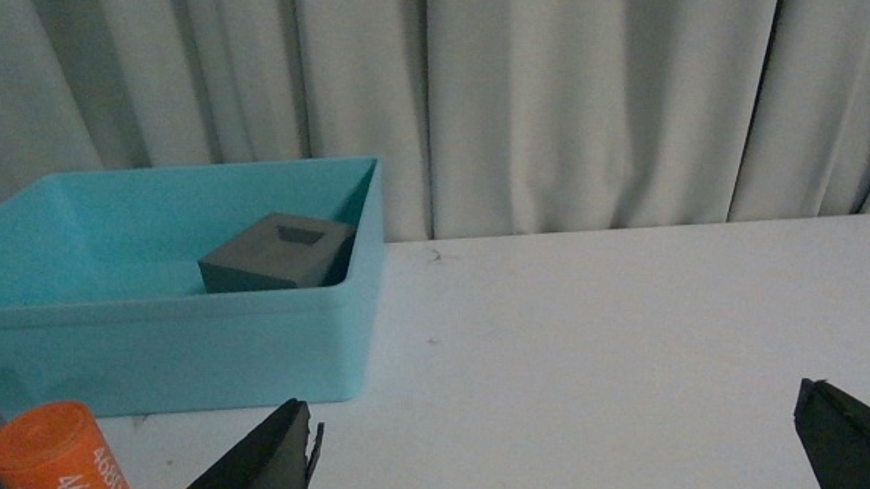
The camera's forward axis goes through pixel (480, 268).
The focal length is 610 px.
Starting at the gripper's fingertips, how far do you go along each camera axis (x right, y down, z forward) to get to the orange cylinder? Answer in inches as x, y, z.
(-8.7, 3.1, 8.0)
